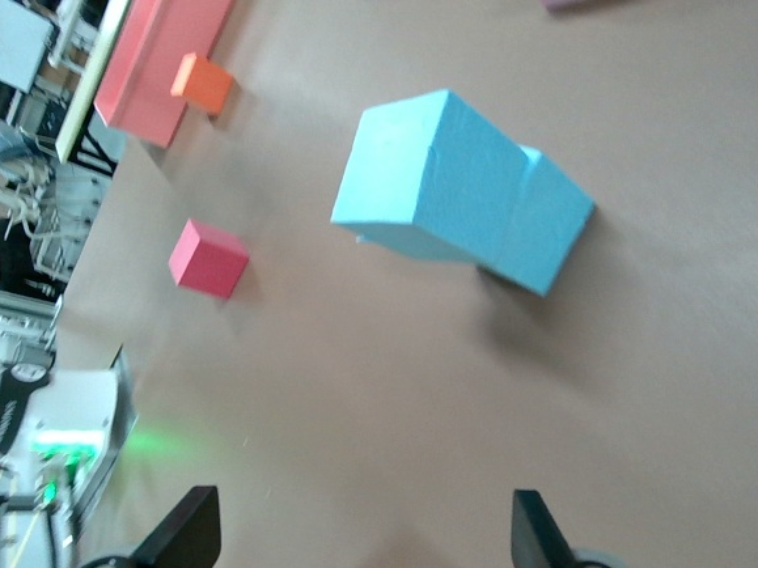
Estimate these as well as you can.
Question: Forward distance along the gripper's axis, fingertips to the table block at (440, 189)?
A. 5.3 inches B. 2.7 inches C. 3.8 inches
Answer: B

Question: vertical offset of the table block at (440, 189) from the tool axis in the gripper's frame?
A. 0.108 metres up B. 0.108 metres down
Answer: A

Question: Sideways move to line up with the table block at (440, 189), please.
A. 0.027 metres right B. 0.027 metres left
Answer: A

